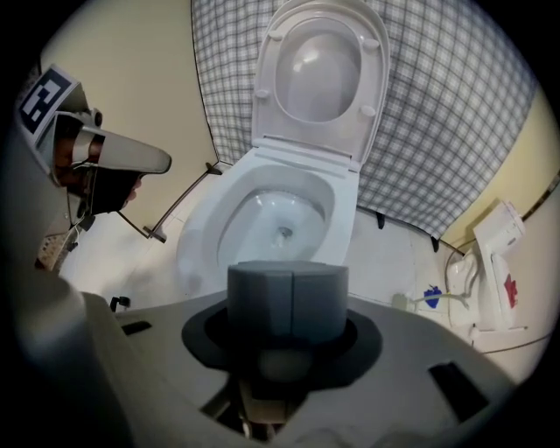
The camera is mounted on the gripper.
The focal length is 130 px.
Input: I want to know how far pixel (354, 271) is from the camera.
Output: About 60.1 cm from the camera.
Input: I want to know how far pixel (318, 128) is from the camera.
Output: About 32.1 cm from the camera.
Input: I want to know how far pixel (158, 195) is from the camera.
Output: About 66.3 cm from the camera.
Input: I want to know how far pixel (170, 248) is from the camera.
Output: About 63.3 cm from the camera.
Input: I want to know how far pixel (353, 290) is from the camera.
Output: About 55.0 cm from the camera.
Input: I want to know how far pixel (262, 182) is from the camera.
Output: About 42.1 cm from the camera.
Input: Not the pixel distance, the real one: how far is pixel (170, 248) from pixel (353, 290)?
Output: Close to 101.5 cm.
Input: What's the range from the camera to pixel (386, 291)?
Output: The depth is 52.9 cm.
